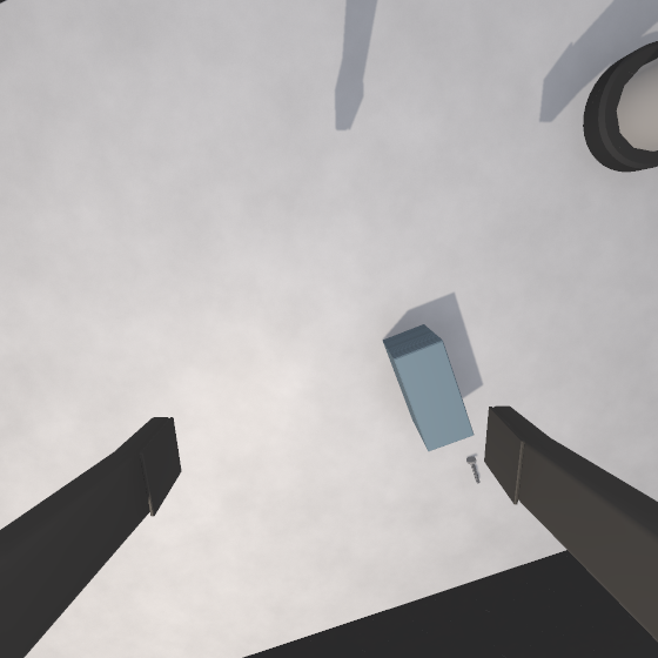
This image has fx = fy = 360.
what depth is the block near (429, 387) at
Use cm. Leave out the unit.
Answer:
29.7
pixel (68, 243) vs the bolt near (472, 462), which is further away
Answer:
bolt near (472, 462)
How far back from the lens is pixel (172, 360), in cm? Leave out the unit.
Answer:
34.4
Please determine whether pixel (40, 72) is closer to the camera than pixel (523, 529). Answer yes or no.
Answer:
yes
